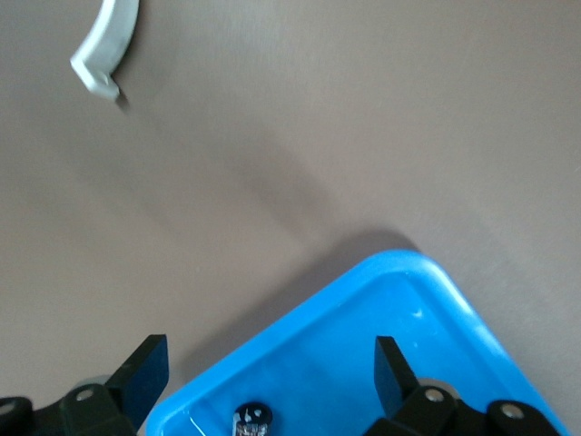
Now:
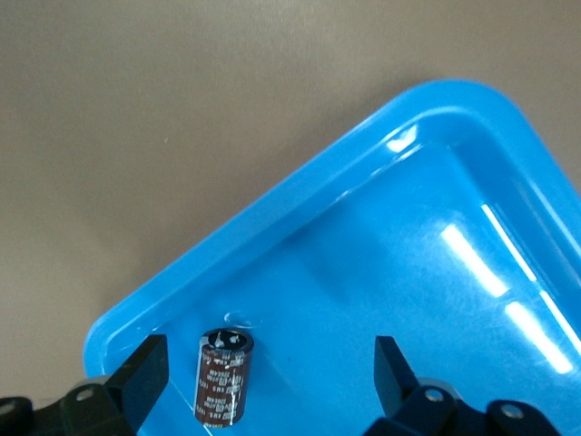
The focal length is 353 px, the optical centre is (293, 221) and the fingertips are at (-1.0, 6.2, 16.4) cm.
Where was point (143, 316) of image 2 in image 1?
[189, 404]
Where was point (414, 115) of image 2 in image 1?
[377, 272]
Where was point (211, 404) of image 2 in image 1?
out of view
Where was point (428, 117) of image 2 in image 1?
[386, 272]
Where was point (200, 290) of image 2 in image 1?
[232, 380]
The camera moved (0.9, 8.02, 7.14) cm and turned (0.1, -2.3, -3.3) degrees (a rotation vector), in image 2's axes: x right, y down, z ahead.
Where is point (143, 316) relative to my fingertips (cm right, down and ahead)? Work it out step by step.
Match in image 1: (189, 404)
Lens distortion: small
With the camera's turn undone = (189, 404) rotated by (-0.1, 2.3, 3.3) degrees = (194, 397)
Shift in y = 397 − 316 = 81 px
Pixels from centre = 397 − 221 = 176 px
Depth = (focal length × move down − pixels from centre × move ahead) ÷ shift = (353 × 8.02 − 176 × 7.14) ÷ 81 = (2831.06 − 1256.64) ÷ 81 = 1574.42 ÷ 81 = 19.4 cm
Right of the camera = (x − centre x) × depth ÷ focal length = (143 − 293) × 19.4 ÷ 353 = -8.2 cm
Down from the camera = (y − centre y) × depth ÷ focal length = (316 − 221) × 19.4 ÷ 353 = 5.2 cm
Offset = (right, down, depth) − fingertips = (-8.2, 5.2, 19.4) − (-1.0, 6.2, 16.4) = (-7.2, -1.0, 3.0) cm
Between the fingers? no
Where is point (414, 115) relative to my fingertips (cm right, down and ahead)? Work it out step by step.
Match in image 1: (377, 272)
Lens distortion: small
With the camera's turn undone = (377, 272) rotated by (-0.1, 2.3, 3.3) degrees = (389, 278)
Shift in y = 278 − 115 = 163 px
Pixels from centre = 278 − 221 = 57 px
Depth = (focal length × move down − pixels from centre × move ahead) ÷ shift = (353 × 8.02 − 57 × 7.14) ÷ 163 = (2831.06 − 406.98) ÷ 163 = 2424.08 ÷ 163 = 14.9 cm
Right of the camera = (x − centre x) × depth ÷ focal length = (414 − 293) × 14.9 ÷ 353 = 5.1 cm
Down from the camera = (y − centre y) × depth ÷ focal length = (115 − 221) × 14.9 ÷ 353 = -4.5 cm
Offset = (right, down, depth) − fingertips = (5.1, -4.5, 14.9) − (-1.0, 6.2, 16.4) = (6.1, -10.7, -1.5) cm
Between the fingers? no
